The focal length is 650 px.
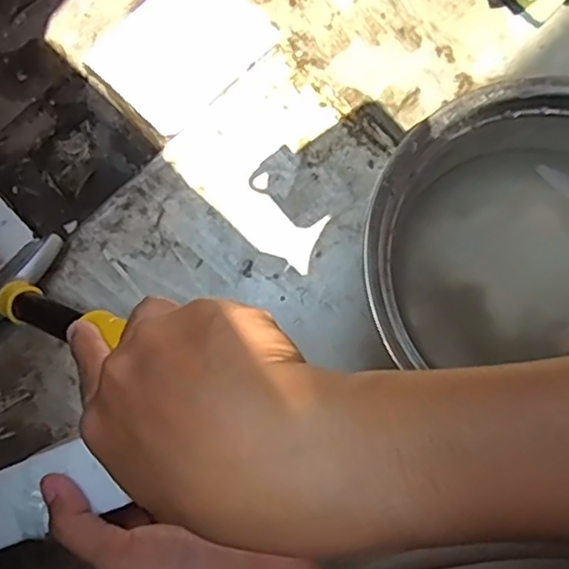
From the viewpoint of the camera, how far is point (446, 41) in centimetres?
49.8

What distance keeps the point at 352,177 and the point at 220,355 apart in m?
0.289

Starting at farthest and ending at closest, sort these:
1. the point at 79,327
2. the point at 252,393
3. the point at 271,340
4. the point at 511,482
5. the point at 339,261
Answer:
the point at 339,261
the point at 79,327
the point at 271,340
the point at 252,393
the point at 511,482

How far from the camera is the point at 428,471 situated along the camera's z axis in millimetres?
173

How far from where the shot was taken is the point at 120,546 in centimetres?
26.7

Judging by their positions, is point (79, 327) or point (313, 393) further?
point (79, 327)

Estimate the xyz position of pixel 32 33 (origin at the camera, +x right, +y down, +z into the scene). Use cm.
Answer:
(-19.9, -19.7, 51.0)

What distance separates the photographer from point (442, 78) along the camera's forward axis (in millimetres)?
491

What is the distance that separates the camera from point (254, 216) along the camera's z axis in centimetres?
45.9

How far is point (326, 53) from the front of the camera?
49.3cm

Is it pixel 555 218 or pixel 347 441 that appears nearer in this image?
pixel 347 441

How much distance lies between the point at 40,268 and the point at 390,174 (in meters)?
0.227

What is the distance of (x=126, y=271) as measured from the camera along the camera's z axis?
44.4 cm

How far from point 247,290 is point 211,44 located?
191mm

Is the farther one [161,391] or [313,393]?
[161,391]

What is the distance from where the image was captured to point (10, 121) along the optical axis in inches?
19.55

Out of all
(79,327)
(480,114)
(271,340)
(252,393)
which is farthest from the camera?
(480,114)

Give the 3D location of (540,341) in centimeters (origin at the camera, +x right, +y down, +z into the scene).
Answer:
(16.7, 3.8, 43.7)

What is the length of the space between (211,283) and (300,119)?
0.138 metres

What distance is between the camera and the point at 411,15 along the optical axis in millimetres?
503

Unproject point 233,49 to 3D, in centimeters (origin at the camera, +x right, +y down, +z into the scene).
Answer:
(-3.8, -17.5, 49.1)

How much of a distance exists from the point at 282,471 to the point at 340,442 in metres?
0.018

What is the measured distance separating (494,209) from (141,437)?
0.322 m
